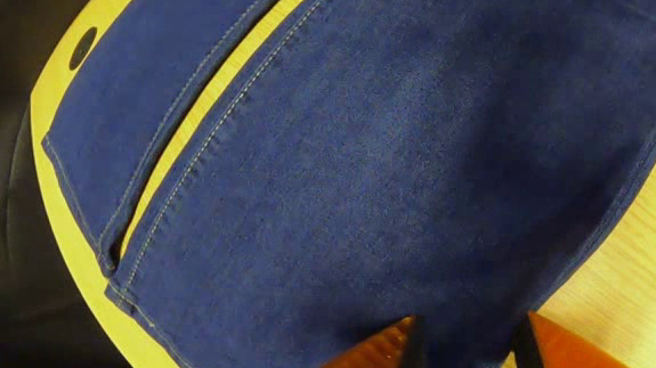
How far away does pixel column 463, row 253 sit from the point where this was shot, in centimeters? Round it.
Approximately 12 cm.

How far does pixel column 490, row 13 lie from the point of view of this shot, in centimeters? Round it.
It's 13 cm away.

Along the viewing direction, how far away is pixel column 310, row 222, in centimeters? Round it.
15 cm or so.

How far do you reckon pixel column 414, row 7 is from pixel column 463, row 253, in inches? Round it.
About 5 in apart.

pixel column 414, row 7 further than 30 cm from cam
no

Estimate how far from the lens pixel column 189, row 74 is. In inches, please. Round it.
That's 7 in.

